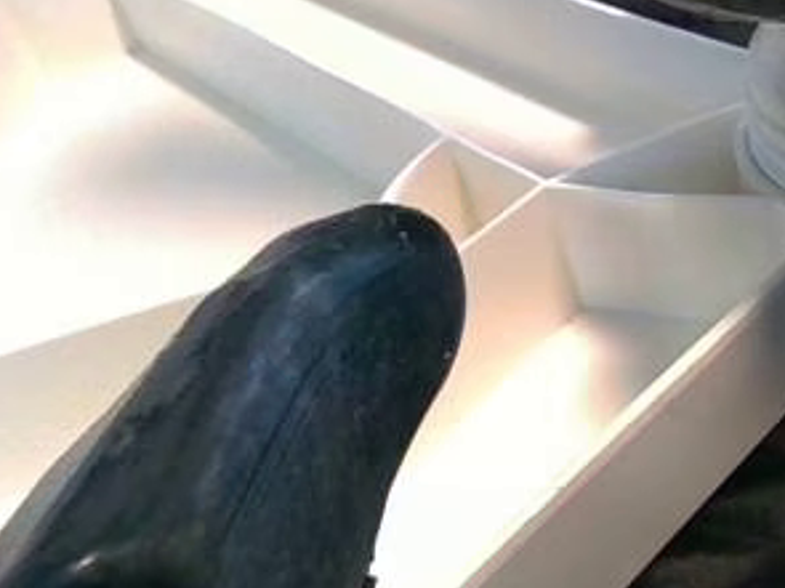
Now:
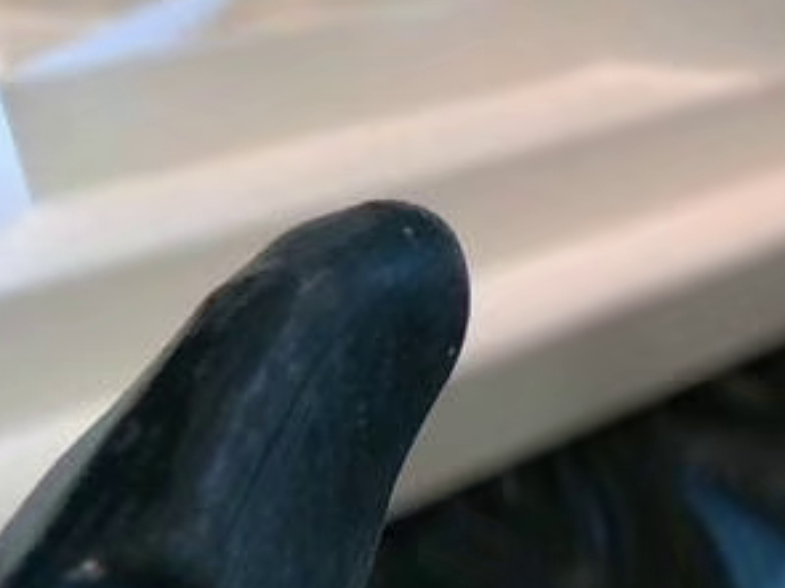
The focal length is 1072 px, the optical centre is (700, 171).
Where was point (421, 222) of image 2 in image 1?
on the gripper
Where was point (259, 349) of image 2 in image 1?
on the gripper
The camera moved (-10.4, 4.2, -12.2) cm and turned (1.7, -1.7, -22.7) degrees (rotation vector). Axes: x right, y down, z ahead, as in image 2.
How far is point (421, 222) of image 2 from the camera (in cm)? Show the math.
In image 1: it moves with the camera, so can't triangulate
Depth ≈ 9.3 cm
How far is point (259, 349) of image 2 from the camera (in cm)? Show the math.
In image 1: it moves with the camera, so can't triangulate
Depth ≈ 6.7 cm
